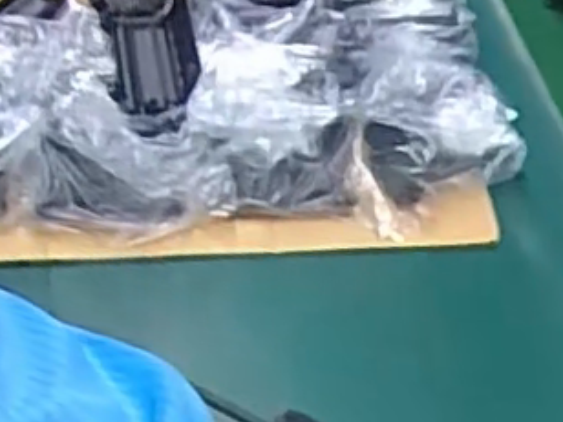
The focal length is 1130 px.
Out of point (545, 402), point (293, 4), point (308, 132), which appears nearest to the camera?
point (545, 402)

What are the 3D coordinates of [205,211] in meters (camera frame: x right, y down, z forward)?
(-0.035, 0.000, 0.529)

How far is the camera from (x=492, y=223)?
0.547 metres

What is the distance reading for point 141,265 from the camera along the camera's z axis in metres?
0.523

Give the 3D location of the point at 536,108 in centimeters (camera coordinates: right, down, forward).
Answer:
(12.9, -5.2, 58.1)

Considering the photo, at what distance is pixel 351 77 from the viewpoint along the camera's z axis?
1.892 feet

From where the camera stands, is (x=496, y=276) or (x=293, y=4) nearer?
(x=496, y=276)

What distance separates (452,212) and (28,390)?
0.240m

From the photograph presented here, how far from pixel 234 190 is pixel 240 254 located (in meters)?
0.030

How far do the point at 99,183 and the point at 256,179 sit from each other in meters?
0.074

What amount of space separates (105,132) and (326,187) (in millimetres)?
108

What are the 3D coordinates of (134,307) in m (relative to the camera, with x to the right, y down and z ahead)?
(-0.066, 0.044, 0.507)

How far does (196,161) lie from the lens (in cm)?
53.1

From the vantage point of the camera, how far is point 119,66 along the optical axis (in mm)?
578

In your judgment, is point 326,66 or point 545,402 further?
point 326,66

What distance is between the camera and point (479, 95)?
57.1 cm

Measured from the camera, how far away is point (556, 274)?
20.73 inches

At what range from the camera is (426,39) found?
0.584 meters

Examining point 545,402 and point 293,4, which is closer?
point 545,402

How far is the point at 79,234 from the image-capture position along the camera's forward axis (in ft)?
1.715

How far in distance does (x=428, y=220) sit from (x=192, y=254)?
11.4cm

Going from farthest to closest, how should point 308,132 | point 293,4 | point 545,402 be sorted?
1. point 293,4
2. point 308,132
3. point 545,402

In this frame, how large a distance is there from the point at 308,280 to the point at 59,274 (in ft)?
0.376
